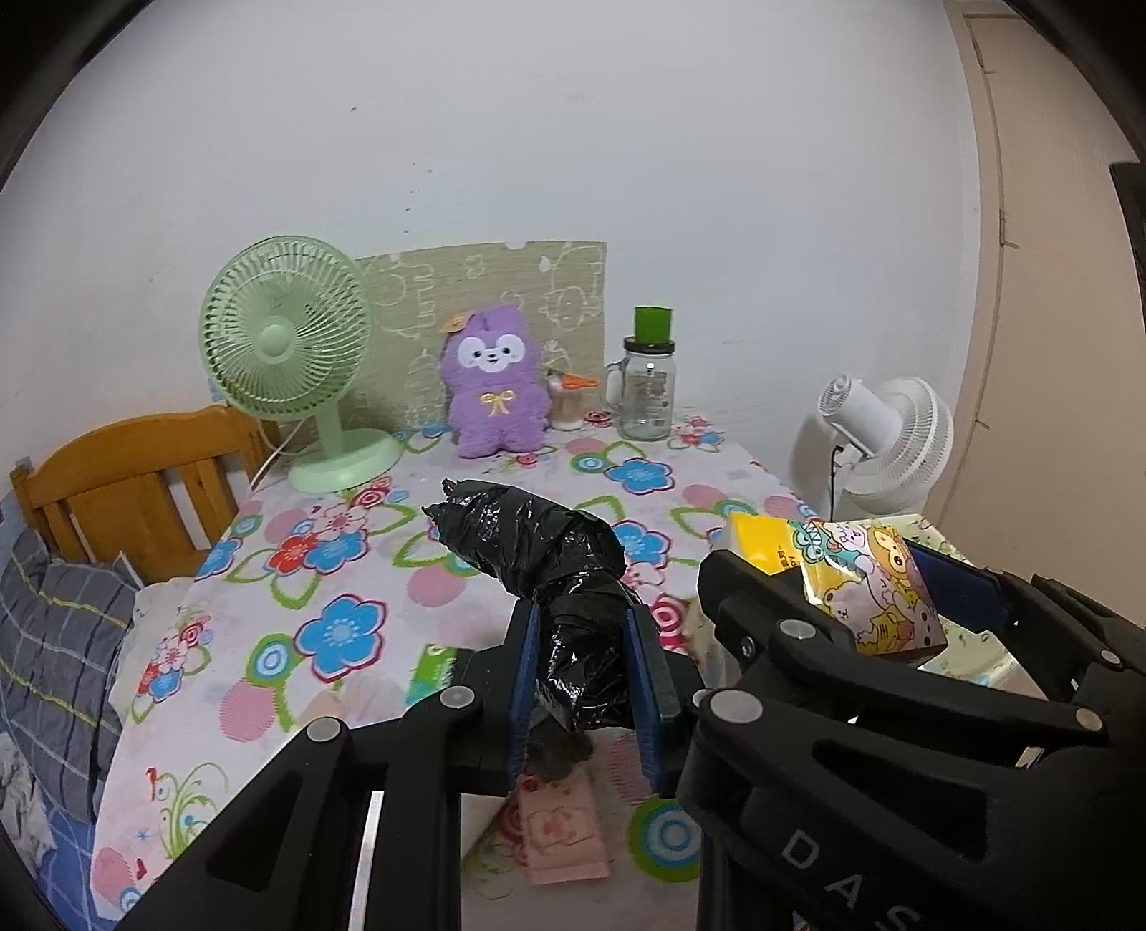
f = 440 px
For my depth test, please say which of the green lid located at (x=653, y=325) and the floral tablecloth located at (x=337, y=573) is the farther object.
It would be the green lid.
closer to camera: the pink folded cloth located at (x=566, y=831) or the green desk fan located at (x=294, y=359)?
The pink folded cloth is in front.
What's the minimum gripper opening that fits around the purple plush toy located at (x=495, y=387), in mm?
141 millimeters, roughly.
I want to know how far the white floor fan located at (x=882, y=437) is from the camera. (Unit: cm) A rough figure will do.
Depth: 67 centimeters.
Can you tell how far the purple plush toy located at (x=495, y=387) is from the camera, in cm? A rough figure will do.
I'd estimate 56 centimeters.
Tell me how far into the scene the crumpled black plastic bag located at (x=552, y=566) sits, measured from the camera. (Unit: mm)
It's roughly 125 millimeters from the lens.
